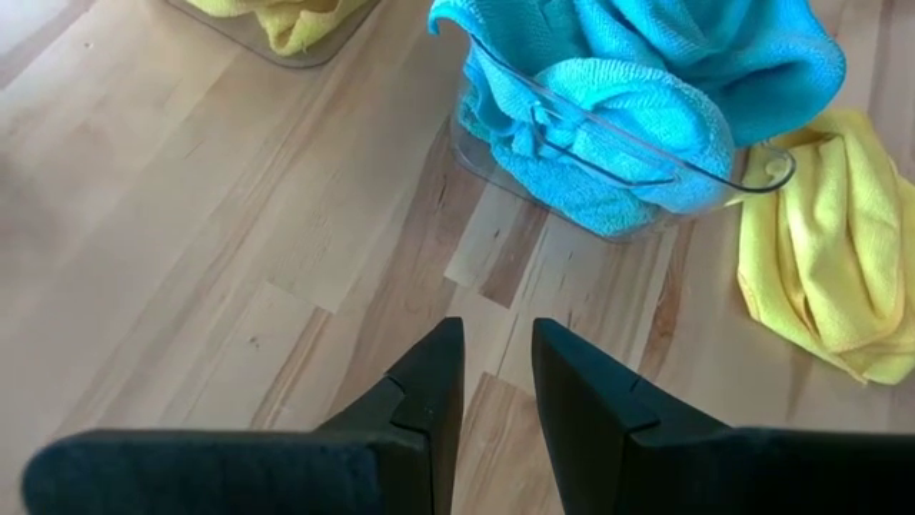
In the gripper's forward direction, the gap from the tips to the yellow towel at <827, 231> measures 0.192 m.
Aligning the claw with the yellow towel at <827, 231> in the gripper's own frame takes 0.228 m right and 0.028 m down.
